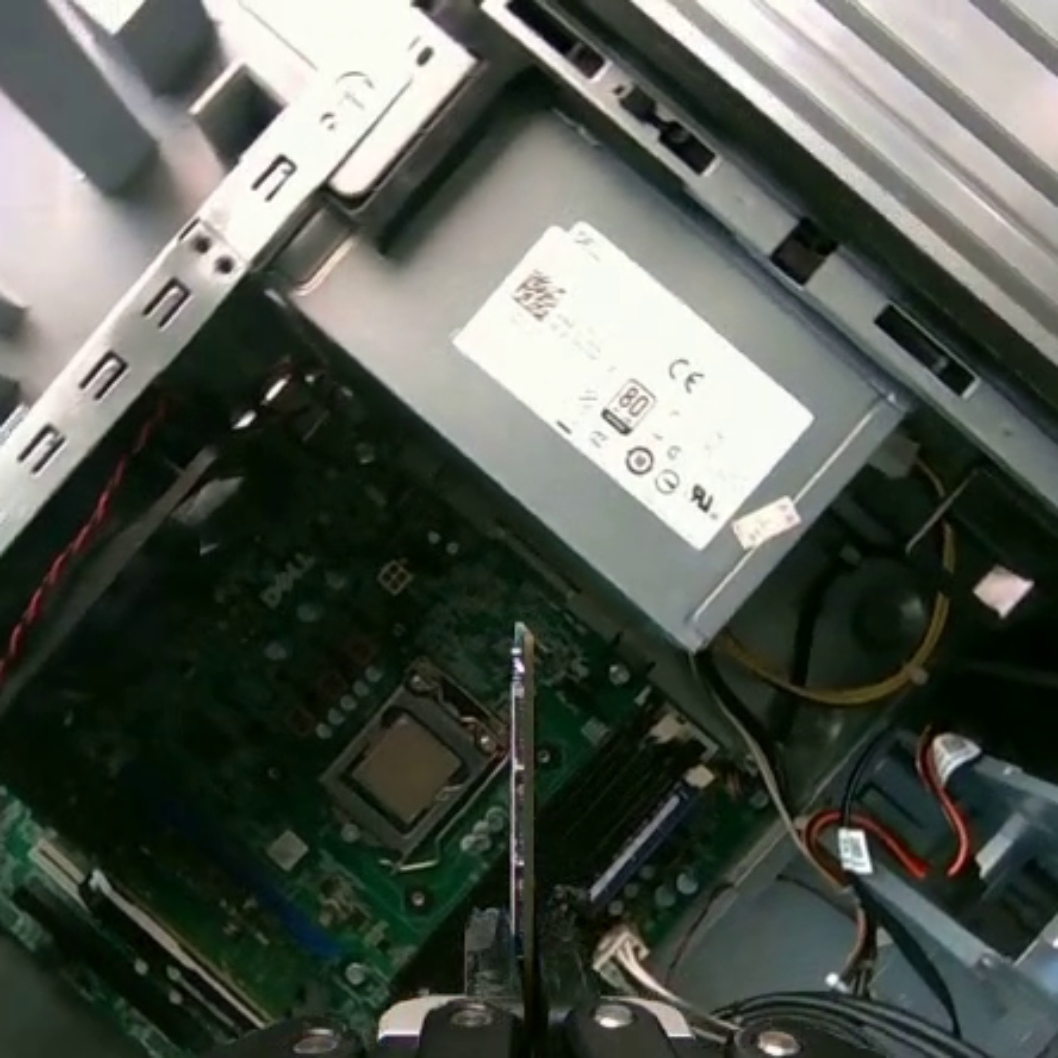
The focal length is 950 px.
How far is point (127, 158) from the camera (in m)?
0.375
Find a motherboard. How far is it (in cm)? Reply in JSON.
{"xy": [241, 804], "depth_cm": 37.3}
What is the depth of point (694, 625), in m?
0.226
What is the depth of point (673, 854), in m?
0.360
